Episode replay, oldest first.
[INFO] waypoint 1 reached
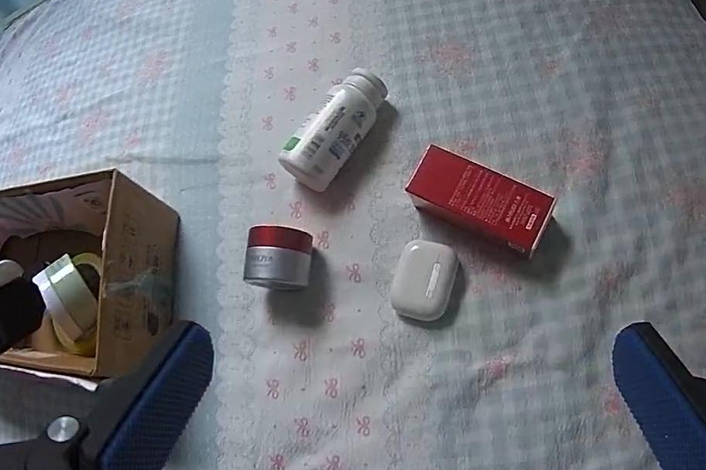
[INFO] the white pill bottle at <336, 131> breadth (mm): 44
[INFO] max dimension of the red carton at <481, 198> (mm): 101
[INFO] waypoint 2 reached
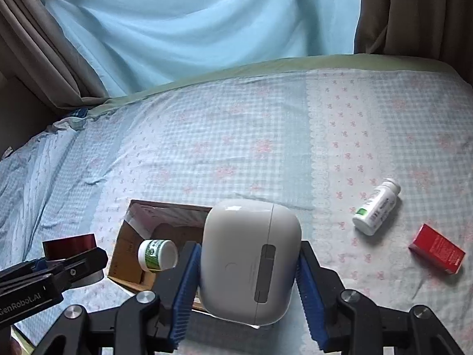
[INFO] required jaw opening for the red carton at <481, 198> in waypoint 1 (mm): 46
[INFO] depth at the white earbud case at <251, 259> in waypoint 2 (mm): 95
